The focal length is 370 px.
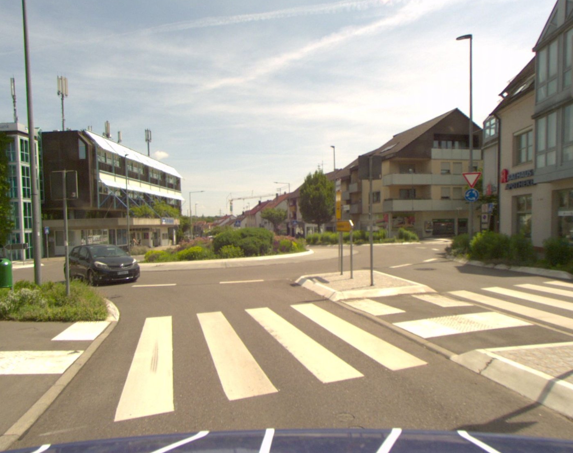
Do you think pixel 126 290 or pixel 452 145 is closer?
pixel 126 290

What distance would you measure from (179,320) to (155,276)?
9.00 metres

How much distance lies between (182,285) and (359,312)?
24.3 feet

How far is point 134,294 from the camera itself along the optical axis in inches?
446

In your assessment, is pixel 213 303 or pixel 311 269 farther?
pixel 311 269

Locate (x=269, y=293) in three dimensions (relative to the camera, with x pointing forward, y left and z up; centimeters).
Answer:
(1100, 56, -200)

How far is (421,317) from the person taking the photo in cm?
700

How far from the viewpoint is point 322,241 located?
41848 millimetres

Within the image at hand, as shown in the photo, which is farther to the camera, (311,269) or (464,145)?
(464,145)

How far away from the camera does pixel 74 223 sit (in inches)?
1523

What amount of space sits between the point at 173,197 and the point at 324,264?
48.5 metres

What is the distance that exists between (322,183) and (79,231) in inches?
1159

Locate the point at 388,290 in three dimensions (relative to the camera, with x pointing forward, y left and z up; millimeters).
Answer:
(9458, -2522, -1606)

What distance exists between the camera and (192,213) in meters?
75.5

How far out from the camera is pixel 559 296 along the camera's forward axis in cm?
872

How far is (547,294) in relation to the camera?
909 centimetres

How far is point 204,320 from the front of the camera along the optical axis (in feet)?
24.9

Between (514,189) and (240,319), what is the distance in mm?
18448

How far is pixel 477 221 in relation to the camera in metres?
44.8

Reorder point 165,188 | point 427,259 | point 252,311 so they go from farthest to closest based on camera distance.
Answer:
point 165,188
point 427,259
point 252,311

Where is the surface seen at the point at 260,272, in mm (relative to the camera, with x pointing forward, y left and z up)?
(16034, 1183, -2010)

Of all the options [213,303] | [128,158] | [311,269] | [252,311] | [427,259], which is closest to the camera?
[252,311]

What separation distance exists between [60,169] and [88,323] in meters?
39.7
